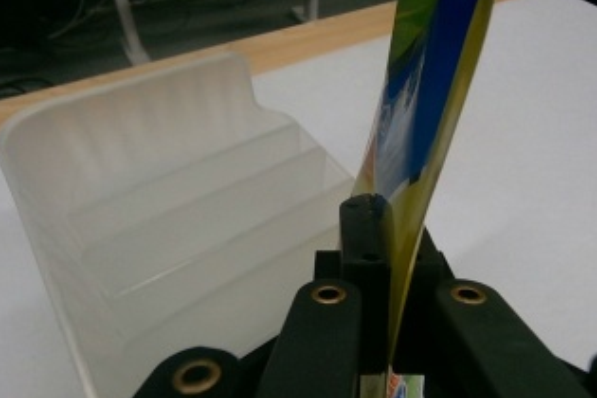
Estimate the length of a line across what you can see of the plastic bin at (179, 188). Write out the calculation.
Real size ~ 14.6 cm
Edge pixels: (45, 278), (339, 168)
Size in the image = sqrt((339 - 45)**2 + (278 - 168)**2) = 314 px
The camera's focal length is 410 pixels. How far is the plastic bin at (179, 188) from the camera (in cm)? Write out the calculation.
Distance from the camera = focal length * real size / size in the image = 410 * 14.6 / 314 = 19.1 cm
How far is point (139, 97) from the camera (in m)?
0.209
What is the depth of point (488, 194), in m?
0.301
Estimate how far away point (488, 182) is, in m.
0.309
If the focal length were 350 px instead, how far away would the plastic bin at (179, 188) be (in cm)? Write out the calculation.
Distance from the camera = focal length * real size / size in the image = 350 * 14.6 / 314 = 16.3 cm
